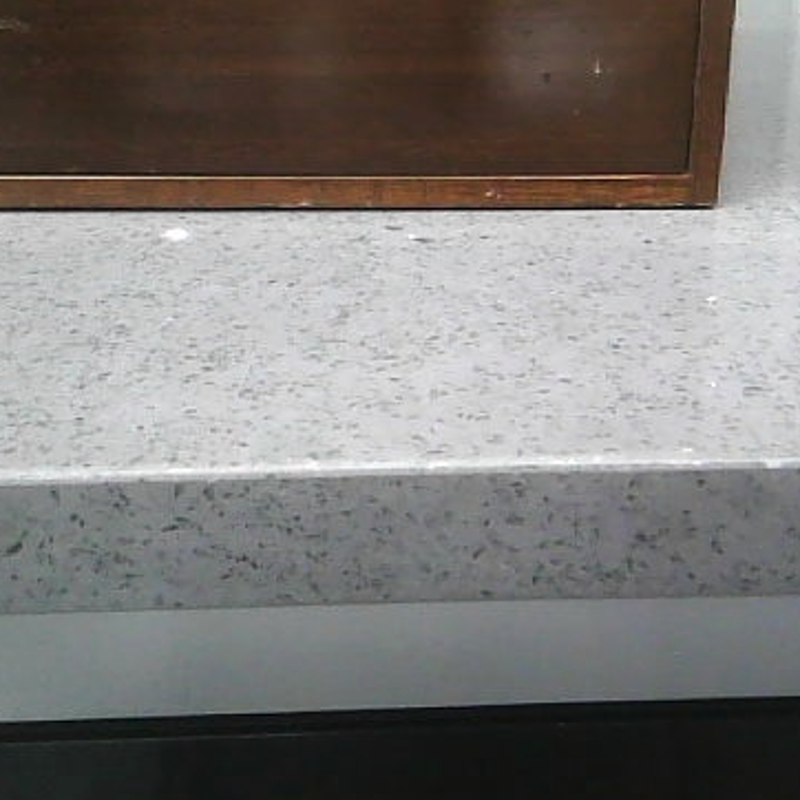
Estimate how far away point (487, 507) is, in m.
0.261
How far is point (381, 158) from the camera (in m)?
0.414
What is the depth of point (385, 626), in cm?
29.6
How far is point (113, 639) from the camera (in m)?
0.295
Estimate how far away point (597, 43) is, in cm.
39.6
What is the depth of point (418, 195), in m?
0.419
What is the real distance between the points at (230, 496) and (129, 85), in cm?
20.6
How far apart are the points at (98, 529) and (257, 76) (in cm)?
19.8
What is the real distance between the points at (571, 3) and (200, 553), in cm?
23.5
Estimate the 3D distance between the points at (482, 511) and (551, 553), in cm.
2.1
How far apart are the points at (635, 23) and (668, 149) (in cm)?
4.8
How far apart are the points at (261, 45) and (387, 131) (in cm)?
5.5
